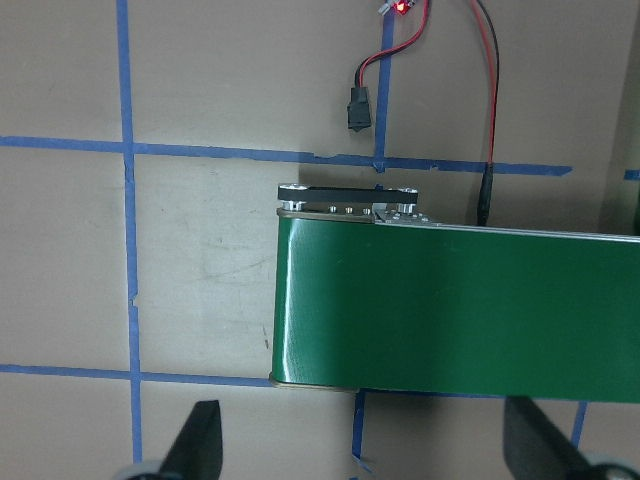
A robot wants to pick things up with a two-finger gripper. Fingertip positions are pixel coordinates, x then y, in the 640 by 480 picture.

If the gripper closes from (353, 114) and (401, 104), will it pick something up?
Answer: No

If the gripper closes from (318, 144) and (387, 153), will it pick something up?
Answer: No

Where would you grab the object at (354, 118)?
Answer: [[336, 111], [380, 108]]

